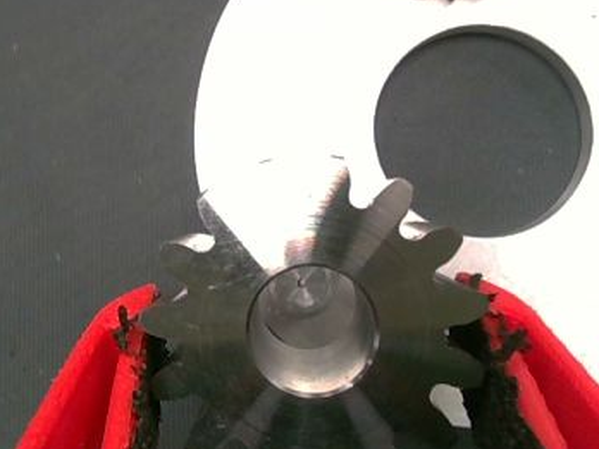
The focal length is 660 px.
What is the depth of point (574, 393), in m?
0.070
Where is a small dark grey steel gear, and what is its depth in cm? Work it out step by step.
Pixel: (314, 313)
Opposite edges: (184, 290), (468, 385)
Span in the image = sqrt((468 - 184)^2 + (385 - 290)^2) = 299 px
Real span ≈ 3.6 cm
Depth = focal length * real span / span in the image = 660 * 3.6 / 299 = 7.9 cm
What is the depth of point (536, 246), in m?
0.155
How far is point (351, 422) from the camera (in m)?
0.077
